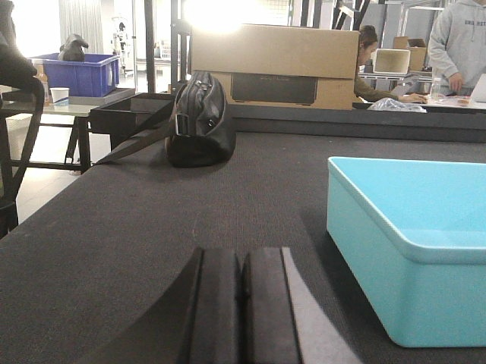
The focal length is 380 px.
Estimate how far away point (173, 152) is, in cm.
74.8
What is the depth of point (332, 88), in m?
1.086
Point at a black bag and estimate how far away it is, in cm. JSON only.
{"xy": [200, 122], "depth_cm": 73.3}
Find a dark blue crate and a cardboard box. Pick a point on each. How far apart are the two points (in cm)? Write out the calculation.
Dark blue crate: at (77, 75), depth ≈ 166.1 cm
Cardboard box: at (272, 65), depth ≈ 106.6 cm
Gap in the image plane ≈ 80.6 cm
Depth gap = 166.1 - 106.6 = 59.5 cm
Distance = √(gap in the image plane² + depth gap²) = √(80.6² + 59.5²) = 100.2 cm
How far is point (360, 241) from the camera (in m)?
0.378
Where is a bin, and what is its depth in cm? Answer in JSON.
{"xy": [410, 258], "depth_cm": 28.2}
